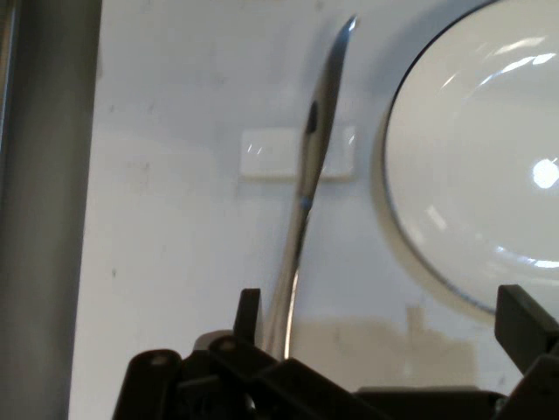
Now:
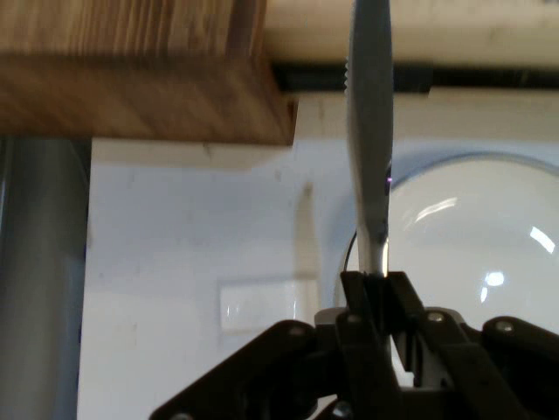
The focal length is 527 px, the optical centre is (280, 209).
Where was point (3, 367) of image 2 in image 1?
[9, 202]
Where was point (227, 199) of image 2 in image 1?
[256, 30]
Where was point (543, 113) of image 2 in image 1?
out of view
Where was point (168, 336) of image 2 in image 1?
[181, 180]
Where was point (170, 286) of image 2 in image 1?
[186, 126]
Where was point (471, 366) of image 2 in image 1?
on the gripper
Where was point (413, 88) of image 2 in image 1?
out of view
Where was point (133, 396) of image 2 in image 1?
[141, 239]
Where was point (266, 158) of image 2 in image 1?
out of view
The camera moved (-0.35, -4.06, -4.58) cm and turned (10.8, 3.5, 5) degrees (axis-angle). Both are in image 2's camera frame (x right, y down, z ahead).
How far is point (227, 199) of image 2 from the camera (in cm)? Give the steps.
Match in image 1: (256, 30)
Lens distortion: small
Without the rotation = (256, 30) rotated by (-10.8, -3.5, -5) degrees = (215, 139)
Shift in y = 139 - 199 = -60 px
Pixels from centre = 139 - 209 = -70 px
Depth = (focal length * move down - pixels from centre * move ahead) / shift = (527 * (-4.06) - (-70) * (-4.58)) / (-60) = (-2139.62 - 320.6) / (-60) = -2460.22 / (-60) = 41.0 cm
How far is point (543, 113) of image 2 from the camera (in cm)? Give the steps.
Match in image 1: out of view, so can't triangulate
Depth ≈ 38.1 cm
